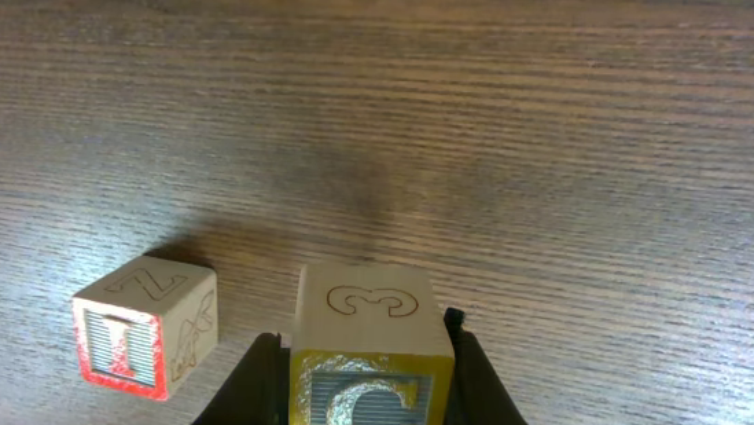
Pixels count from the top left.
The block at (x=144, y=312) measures 4.2 cm across.
